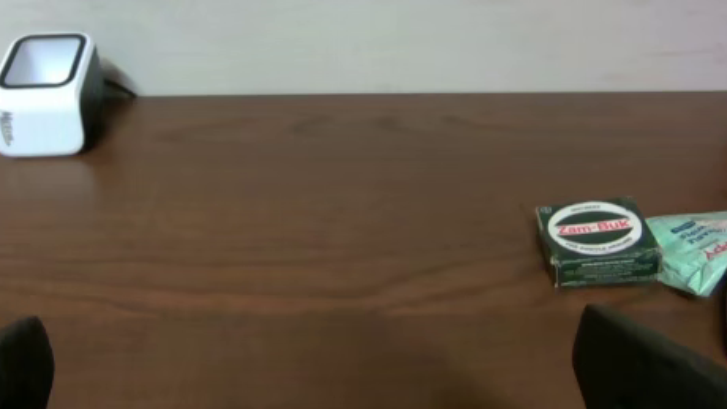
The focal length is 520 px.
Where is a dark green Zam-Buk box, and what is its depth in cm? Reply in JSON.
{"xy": [601, 247], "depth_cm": 33.3}
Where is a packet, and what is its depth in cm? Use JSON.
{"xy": [710, 240], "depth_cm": 33.8}
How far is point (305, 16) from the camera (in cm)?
57.8
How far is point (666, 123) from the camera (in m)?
0.54
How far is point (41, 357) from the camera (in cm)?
9.1
